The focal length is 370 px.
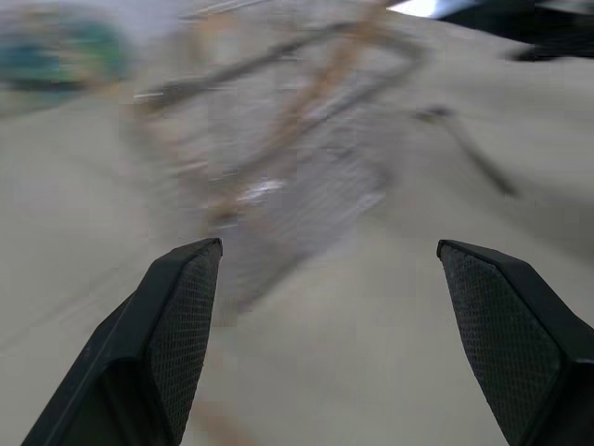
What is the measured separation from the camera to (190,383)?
0.07 meters

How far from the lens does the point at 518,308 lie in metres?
0.07

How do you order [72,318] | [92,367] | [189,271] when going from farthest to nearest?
[72,318] > [189,271] > [92,367]

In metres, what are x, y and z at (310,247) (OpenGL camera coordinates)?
(0.011, -0.020, -0.307)

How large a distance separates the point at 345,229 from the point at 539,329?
0.26 metres

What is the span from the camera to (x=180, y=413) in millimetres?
69

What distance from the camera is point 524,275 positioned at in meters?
0.07

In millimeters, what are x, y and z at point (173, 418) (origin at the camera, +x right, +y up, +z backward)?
(-22, -35, -66)

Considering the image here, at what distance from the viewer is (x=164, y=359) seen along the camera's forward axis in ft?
0.21

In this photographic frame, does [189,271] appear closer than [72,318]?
Yes

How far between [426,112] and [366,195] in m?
0.16

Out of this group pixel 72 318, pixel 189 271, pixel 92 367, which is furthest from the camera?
pixel 72 318

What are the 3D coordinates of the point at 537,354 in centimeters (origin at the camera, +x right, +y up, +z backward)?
(4.1, -2.2, -6.2)

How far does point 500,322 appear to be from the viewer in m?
0.07

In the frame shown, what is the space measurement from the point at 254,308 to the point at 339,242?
9.1cm

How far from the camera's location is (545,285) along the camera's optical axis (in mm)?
70

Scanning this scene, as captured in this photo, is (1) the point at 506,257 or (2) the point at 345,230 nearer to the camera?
(1) the point at 506,257

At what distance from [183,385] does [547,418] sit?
0.213 feet

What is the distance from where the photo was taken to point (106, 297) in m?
0.28

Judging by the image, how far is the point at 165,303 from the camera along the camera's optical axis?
0.07m

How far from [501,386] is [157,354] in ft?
0.21

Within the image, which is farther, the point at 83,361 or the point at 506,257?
the point at 506,257

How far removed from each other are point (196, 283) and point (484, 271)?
0.207 ft
